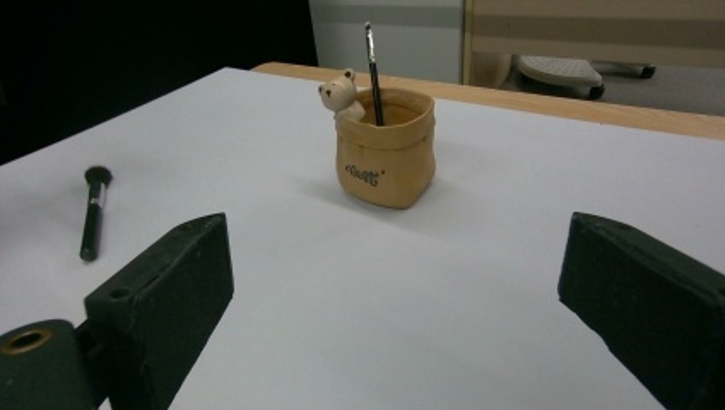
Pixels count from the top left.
Q1. How wide must the gripper open to fit around the tan pouch-shaped pot, in metres?
A1. I'd put it at 0.074 m.

Q2. Let me know the depth of the tan pouch-shaped pot. In metres, please.
A2. Somewhere near 0.276 m.

